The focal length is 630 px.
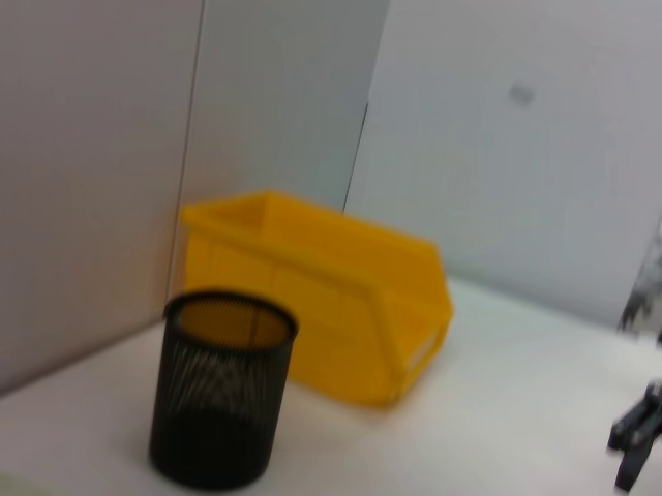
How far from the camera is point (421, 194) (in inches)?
35.03

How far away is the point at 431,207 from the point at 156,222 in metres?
0.46

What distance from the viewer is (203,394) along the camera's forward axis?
0.37 meters

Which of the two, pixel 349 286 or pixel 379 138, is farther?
pixel 379 138

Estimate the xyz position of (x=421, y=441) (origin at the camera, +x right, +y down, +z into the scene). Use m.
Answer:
(0.075, 0.148, 0.487)

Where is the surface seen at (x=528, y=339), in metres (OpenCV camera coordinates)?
(0.231, 0.102, 0.719)

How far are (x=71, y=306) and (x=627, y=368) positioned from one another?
0.57m

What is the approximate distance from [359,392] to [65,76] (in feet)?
1.01

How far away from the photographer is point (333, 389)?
20.09 inches

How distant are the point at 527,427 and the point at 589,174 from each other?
1.298ft

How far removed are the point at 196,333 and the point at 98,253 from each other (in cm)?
12.4

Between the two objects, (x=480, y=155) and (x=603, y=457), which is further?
(x=480, y=155)

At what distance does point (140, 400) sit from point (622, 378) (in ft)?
1.60

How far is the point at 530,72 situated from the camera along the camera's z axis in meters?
0.80

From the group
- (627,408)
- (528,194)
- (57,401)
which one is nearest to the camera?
(57,401)

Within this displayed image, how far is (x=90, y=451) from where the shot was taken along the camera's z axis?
40.7 cm

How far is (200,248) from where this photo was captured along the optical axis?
534mm

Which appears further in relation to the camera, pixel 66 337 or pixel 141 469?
pixel 66 337

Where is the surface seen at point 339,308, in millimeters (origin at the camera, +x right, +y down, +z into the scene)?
(12, 45, 483)

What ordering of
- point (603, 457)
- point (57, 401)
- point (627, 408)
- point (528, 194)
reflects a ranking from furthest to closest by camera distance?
point (528, 194)
point (627, 408)
point (603, 457)
point (57, 401)

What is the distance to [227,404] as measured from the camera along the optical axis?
0.37 metres

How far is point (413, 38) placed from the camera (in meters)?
0.85

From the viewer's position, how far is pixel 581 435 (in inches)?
21.31
